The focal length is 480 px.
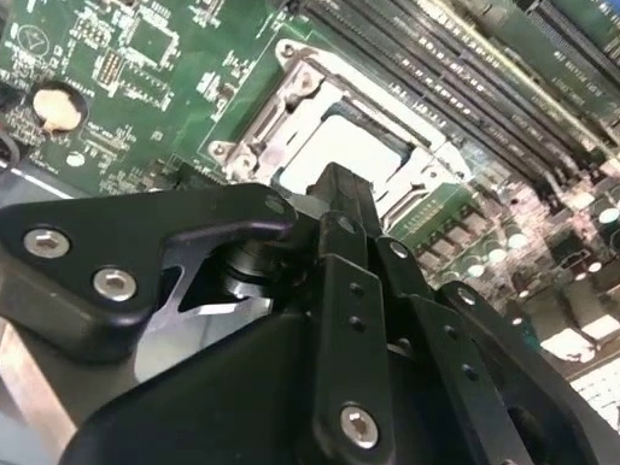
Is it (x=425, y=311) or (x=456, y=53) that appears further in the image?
(x=456, y=53)

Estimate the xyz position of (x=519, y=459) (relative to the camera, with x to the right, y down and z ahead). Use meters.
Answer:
(0.030, 0.033, 0.069)

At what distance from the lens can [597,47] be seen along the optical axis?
6.75 inches

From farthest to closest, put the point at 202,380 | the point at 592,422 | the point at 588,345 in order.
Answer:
the point at 588,345, the point at 592,422, the point at 202,380

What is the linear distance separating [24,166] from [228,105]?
0.108 meters

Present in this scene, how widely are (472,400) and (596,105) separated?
0.169 metres

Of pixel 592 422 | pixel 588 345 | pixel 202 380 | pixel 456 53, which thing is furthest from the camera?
pixel 588 345

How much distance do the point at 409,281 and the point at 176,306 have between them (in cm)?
5.2

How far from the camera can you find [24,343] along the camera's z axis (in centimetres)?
6.7

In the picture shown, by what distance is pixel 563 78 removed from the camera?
18.7 centimetres

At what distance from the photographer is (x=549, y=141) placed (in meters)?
0.202

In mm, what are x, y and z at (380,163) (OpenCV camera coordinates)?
(31, -31, 209)

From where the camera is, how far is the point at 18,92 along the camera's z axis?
0.206 metres

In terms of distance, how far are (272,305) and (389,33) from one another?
120mm

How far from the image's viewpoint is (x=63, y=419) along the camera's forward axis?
6.2 cm

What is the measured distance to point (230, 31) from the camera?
18.4 cm

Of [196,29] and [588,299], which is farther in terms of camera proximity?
[588,299]

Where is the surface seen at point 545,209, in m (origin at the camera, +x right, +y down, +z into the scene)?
(0.113, -0.011, 0.228)

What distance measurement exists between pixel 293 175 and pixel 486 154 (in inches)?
3.41

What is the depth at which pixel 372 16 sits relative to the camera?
0.174 meters

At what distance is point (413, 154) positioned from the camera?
20.7 cm

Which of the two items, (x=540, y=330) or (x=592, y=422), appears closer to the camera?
(x=592, y=422)

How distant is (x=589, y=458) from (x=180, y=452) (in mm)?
68
